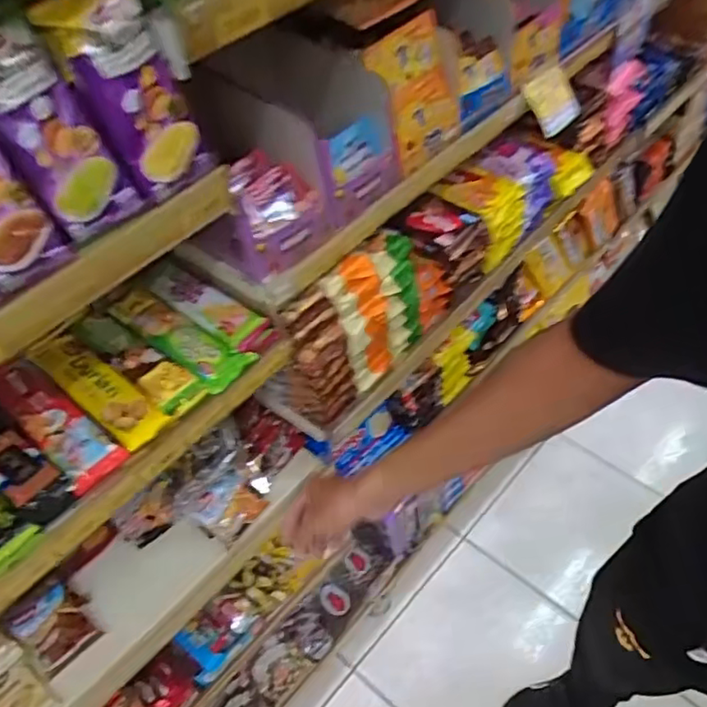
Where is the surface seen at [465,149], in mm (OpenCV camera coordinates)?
(146, -256, 798)

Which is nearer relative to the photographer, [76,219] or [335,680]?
[76,219]

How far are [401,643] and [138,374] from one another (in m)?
0.881

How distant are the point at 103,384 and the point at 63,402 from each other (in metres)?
0.042

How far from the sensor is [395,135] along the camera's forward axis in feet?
2.392

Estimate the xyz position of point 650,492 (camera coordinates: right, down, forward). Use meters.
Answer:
(0.731, 0.341, 1.403)

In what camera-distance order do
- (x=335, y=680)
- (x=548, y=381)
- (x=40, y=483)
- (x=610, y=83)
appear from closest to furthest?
1. (x=548, y=381)
2. (x=40, y=483)
3. (x=610, y=83)
4. (x=335, y=680)

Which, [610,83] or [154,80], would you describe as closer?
[154,80]

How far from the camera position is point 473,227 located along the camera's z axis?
0.841 metres

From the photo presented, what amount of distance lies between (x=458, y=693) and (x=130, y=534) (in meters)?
0.737

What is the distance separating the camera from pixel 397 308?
80.3 centimetres

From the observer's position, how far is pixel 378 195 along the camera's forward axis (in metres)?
0.707

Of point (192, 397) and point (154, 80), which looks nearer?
point (154, 80)

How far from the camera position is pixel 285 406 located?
2.819 feet

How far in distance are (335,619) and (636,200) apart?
1.120m

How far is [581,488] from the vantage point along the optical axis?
4.605 feet

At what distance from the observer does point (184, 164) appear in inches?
20.74

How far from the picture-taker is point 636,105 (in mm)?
1027

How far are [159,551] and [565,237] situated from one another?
0.947 meters

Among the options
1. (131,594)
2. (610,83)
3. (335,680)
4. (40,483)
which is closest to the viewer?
(40,483)

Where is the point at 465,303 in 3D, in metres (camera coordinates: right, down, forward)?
(0.177, -0.075, 0.943)

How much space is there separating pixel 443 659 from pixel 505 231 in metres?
0.866

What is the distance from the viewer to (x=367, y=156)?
0.708m
